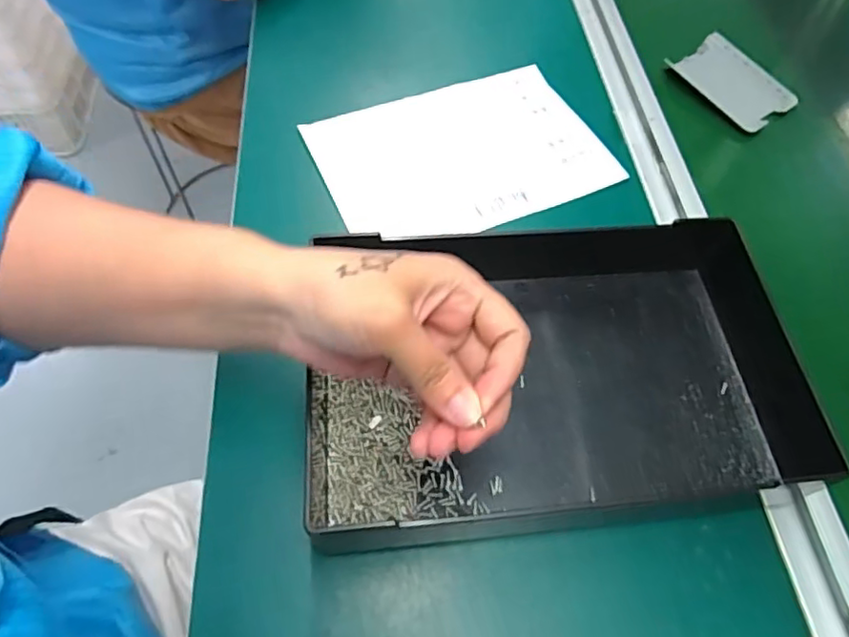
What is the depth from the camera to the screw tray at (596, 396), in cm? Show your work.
Opposite edges: (305, 467), (837, 444)
Real size parallel to the image plane ~ 29.9 cm
Size in pixels = sqrt((837 - 305)**2 + (467 - 444)**2) = 532 px
Focal length ~ 600 px
Depth = focal length * real size / size in pixels = 600 * 29.9 / 532 = 33.7 cm
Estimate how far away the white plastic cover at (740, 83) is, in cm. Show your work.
Opposite edges: (699, 45), (784, 114)
Real size parallel to the image plane ~ 9.7 cm
Size in pixels = sqrt((784 - 699)**2 + (114 - 45)**2) = 109 px
Depth = focal length * real size / size in pixels = 600 * 9.7 / 109 = 53.4 cm
